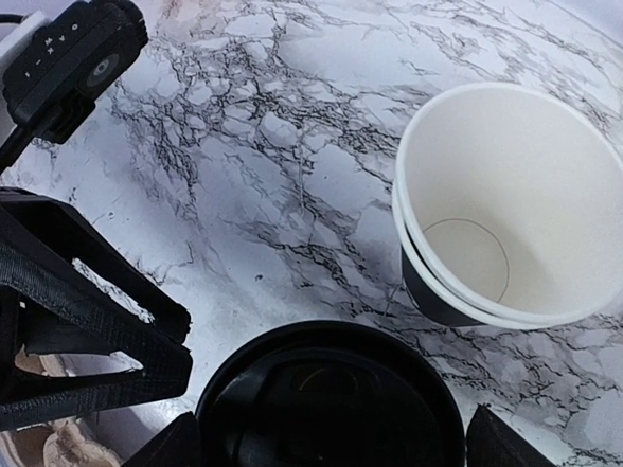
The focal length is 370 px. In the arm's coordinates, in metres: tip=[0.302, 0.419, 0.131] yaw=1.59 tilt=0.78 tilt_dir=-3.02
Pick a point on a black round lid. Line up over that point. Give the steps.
Black round lid: pixel (325, 415)
Where the gripper would land: (334, 436)
Offset right in the image ≈ -0.002 m
Offset up in the image ≈ 0.007 m
Image right, in the arm's axes = (cos(yaw), sin(yaw)) = (cos(1.59), sin(1.59)) = (-0.019, 1.000)
Image up, in the arm's axes = (-sin(yaw), cos(yaw)) = (-1.000, -0.019)
Move = offset right × image right + offset up × image up = -0.002 × (-0.019, 1.000) + 0.007 × (-1.000, -0.019) = (-0.007, -0.002) m
New position = tip + move = (0.302, 0.419) + (-0.007, -0.002) = (0.295, 0.417) m
Distance to move = √((-0.007)² + (-0.002)²) = 0.007 m
Lined up before the move (within 0.02 m)? 0.007 < 0.02, so yes
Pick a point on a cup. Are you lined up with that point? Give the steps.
Cup: pixel (514, 193)
Where the gripper would land: (334, 436)
Offset right in the image ≈ 0.084 m
Offset up in the image ≈ 0.095 m
Image right, in the arm's axes = (cos(yaw), sin(yaw)) = (cos(1.59), sin(1.59)) = (-0.019, 1.000)
Image up, in the arm's axes = (-sin(yaw), cos(yaw)) = (-1.000, -0.019)
Move = offset right × image right + offset up × image up = 0.084 × (-0.019, 1.000) + 0.095 × (-1.000, -0.019) = (-0.097, 0.082) m
New position = tip + move = (0.302, 0.419) + (-0.097, 0.082) = (0.205, 0.501) m
Distance to move = √((-0.097)² + 0.082²) = 0.127 m
Lined up (within 0.02 m)? 0.127 ≥ 0.02, so no
